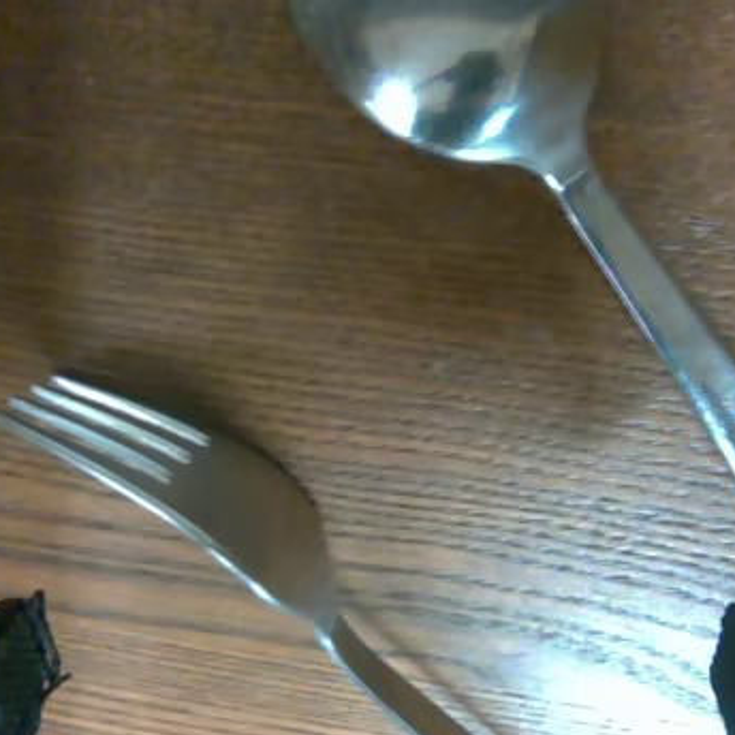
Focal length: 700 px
[request] Taking x to grow rightward, would the offset dx = x_object - x_centre for the small fork near (195, 477) be negative or positive?
[reply] negative
[request] Suppose the spoon near (464, 73) leans over sideways onto the small fork near (195, 477). Which side of the spoon near (464, 73) should be propped, left or right, camera's view?
[reply] left
[request] Which is safer from a crop that removes the top part of the photo, the spoon near (464, 73) or the small fork near (195, 477)?
[reply] the small fork
[request] In a Cartesian frame with y pointing up over the image, would subtracting the y of the spoon near (464, 73) from the y of the small fork near (195, 477) give a negative or positive number?
[reply] negative
